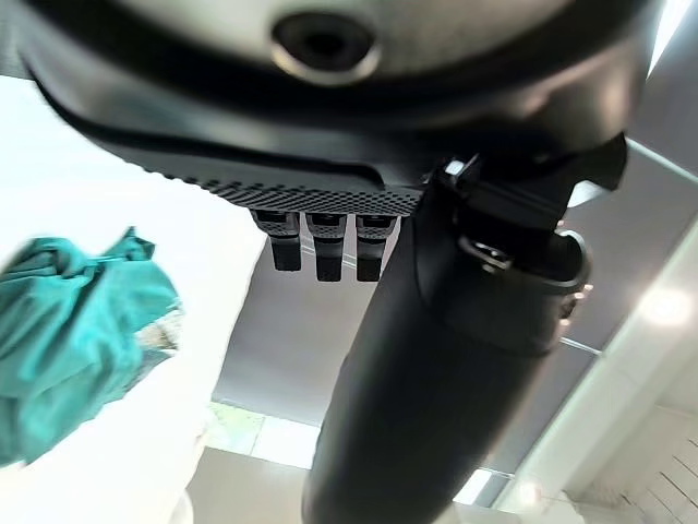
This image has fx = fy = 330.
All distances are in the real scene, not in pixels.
The distance of pixel x=493, y=283 from pixel x=48, y=240 is about 36.0cm.
The depth of pixel x=48, y=240 is 27.4cm.
Pixel x=38, y=337 lies at a distance from pixel x=627, y=106 of about 37.9cm.
The picture puts pixel x=38, y=337 at a depth of 26.5cm.
Pixel x=383, y=30 appears at a camera distance of 4.0cm.
